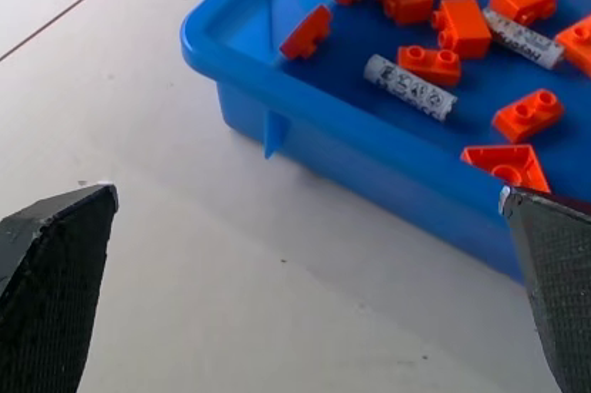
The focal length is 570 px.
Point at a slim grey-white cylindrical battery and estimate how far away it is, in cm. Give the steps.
Location: (425, 96)
Edge pixels: (366, 64), (450, 110)
Size in pixels = sqrt((450 - 366)**2 + (110 - 64)**2) = 96 px
Physical size ~ 4.5 cm
Distance = focal length * physical size / size in pixels = 570 * 4.5 / 96 = 26.7 cm
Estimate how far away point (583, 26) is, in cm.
28.7
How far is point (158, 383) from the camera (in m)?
0.199
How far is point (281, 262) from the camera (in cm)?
22.8
